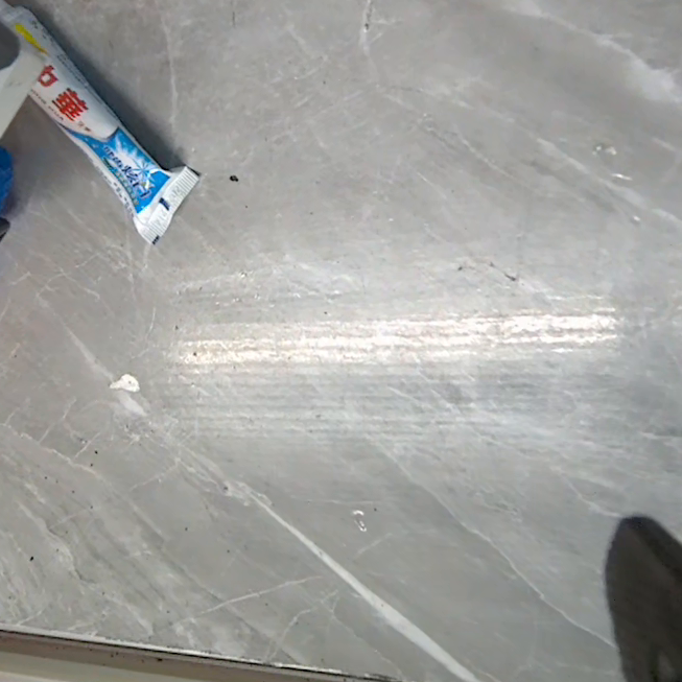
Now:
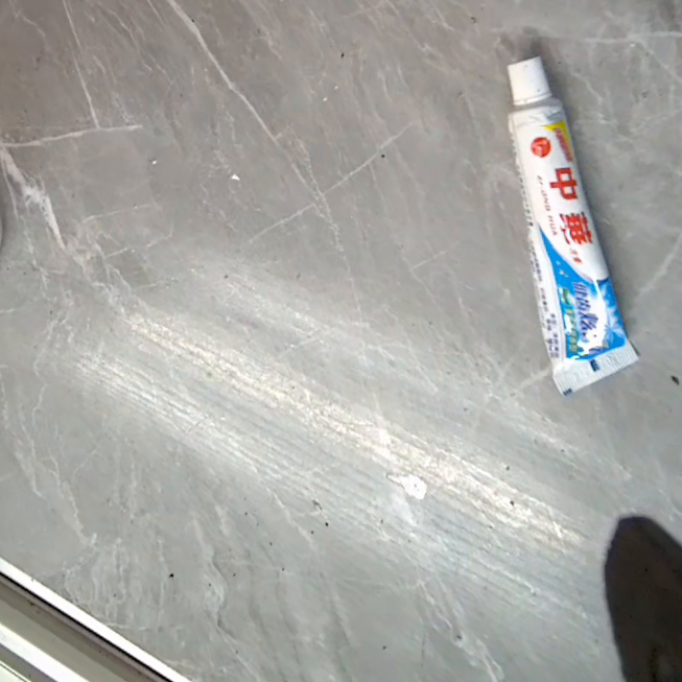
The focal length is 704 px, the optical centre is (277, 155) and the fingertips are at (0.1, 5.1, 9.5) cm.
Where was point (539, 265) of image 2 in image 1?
[83, 149]
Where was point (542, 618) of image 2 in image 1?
[268, 436]
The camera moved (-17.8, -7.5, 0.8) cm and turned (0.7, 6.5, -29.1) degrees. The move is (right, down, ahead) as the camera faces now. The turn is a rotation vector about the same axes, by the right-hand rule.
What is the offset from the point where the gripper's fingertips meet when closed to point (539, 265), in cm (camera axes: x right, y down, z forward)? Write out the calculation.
Match in image 1: (83, 149)
Lens distortion: small
Without the rotation = (83, 149) rotated by (-0.7, -6.5, 29.1) degrees = (24, 40)
Shift in x = 24 - 539 = -515 px
Pixels from centre = 24 - 277 = -253 px
Depth = (focal length * move right - pixels from centre * move ahead) / shift = (704 * (-17.8) - (-253) * 0.8) / (-515) = (-12531.2 - (-202.4)) / (-515) = -12328.8 / (-515) = 23.9 cm
Right of the camera: about 8.9 cm
Down from the camera: about 3.5 cm
From the fingertips = (right, down, depth) - fingertips = (8.9, 3.5, 23.9) - (0.1, 5.1, 9.5) = (8.8, -1.6, 14.4) cm
Is that point where the fingertips would close? no
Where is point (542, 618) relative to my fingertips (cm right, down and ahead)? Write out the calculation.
Match in image 1: (268, 436)
Lens distortion: small
Without the rotation = (268, 436) rotated by (-0.7, -6.5, 29.1) degrees = (49, 390)
Shift in x = 49 - 542 = -493 px
Pixels from centre = 49 - 277 = -228 px
Depth = (focal length * move right - pixels from centre * move ahead) / shift = (704 * (-17.8) - (-228) * 0.8) / (-493) = (-12531.2 - (-182.4)) / (-493) = -12348.8 / (-493) = 25.0 cm
Right of the camera: about 9.4 cm
Down from the camera: about 15.4 cm
From the fingertips = (right, down, depth) - fingertips = (9.4, 15.4, 25.0) - (0.1, 5.1, 9.5) = (9.3, 10.3, 15.5) cm
Is that point where the fingertips would close? no
